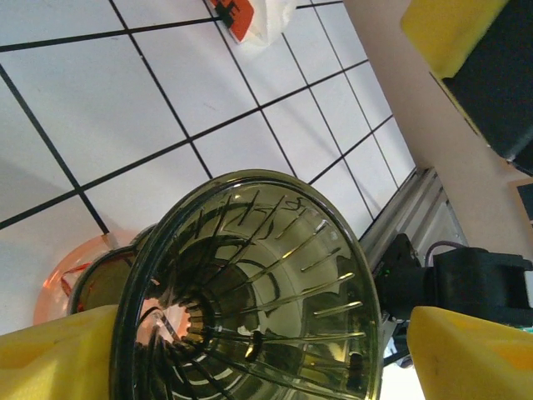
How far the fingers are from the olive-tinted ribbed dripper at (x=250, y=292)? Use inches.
I estimate 2.9 inches.

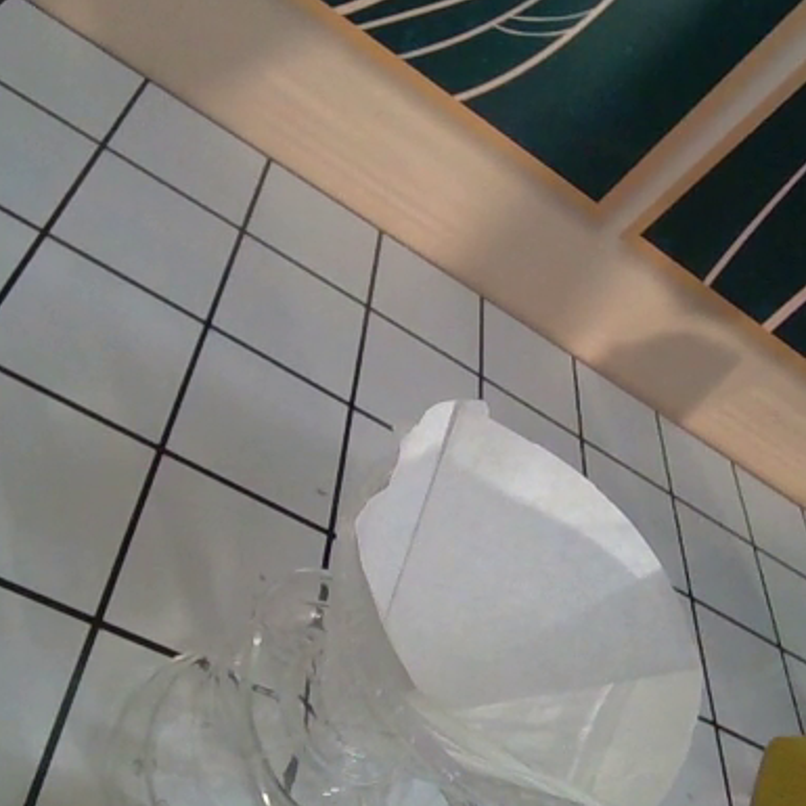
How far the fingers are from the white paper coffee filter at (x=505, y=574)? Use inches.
I estimate 6.0 inches.

